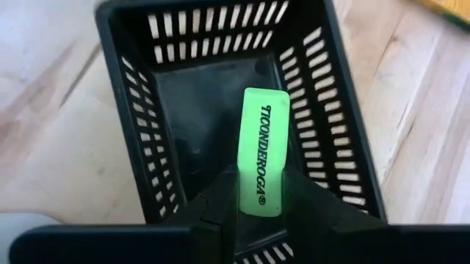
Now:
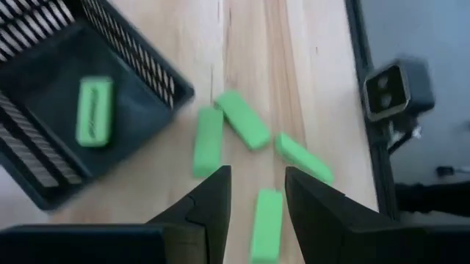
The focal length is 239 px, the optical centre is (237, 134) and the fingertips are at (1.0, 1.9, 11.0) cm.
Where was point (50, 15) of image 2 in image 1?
[249, 37]
